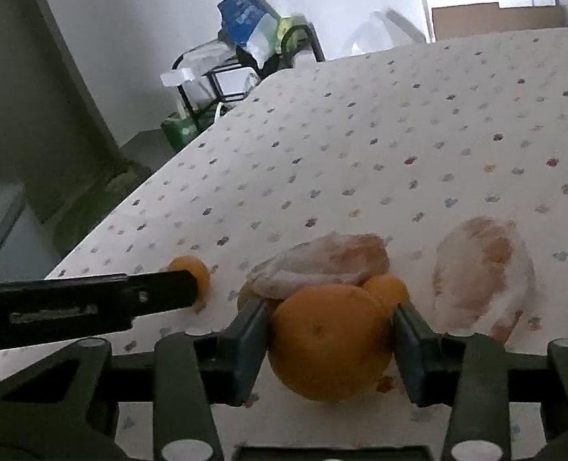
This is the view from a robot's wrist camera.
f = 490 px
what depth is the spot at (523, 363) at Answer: It's roughly 0.085 m from the lens.
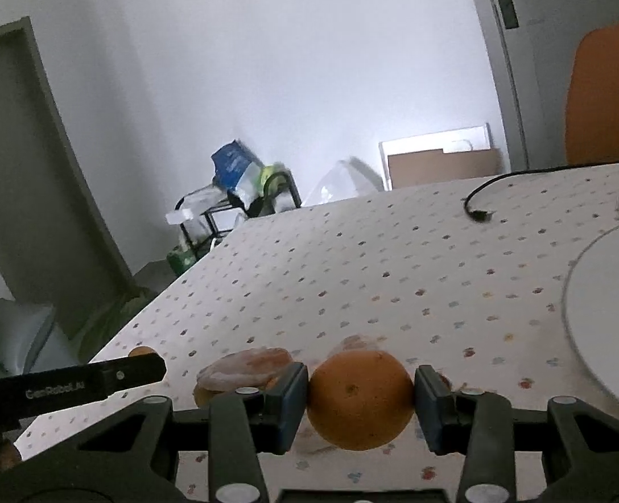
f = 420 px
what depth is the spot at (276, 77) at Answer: It's roughly 1.782 m from the lens.
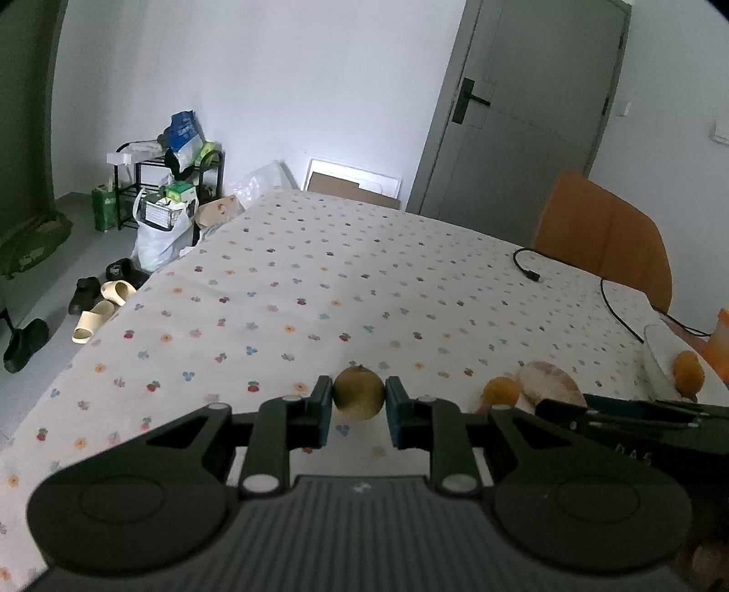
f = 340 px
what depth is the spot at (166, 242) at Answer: It's roughly 1.308 m from the lens.
